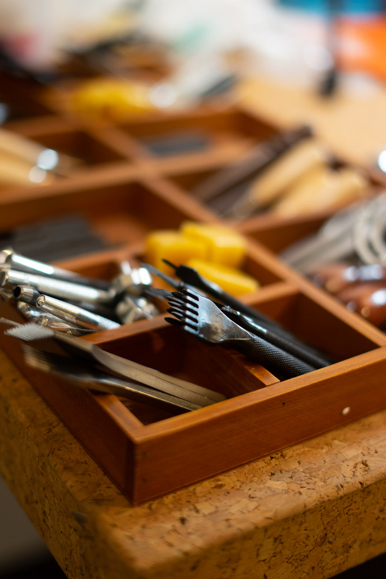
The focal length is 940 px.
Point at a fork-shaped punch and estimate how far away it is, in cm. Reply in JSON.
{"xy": [229, 333], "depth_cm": 49.3}
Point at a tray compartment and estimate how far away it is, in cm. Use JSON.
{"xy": [197, 132], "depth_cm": 96.1}
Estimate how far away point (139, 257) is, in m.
0.640
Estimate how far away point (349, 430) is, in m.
0.535
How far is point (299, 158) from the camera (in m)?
0.790
